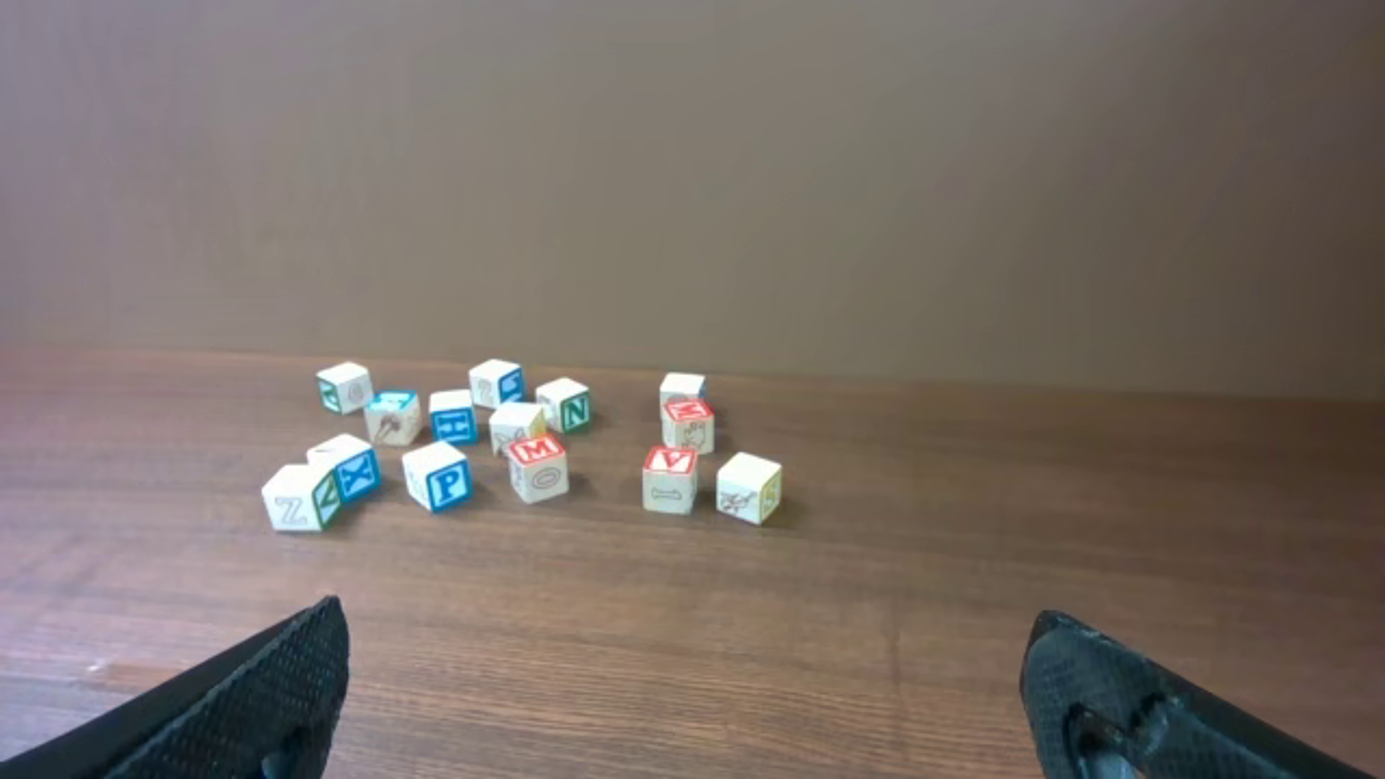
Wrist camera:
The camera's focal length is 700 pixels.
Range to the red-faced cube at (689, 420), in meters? ~0.493 m.
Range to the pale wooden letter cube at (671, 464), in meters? ~0.437 m.
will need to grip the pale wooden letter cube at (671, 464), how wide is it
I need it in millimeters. ~34 mm.
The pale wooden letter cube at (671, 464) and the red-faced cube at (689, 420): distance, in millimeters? ~62 mm.
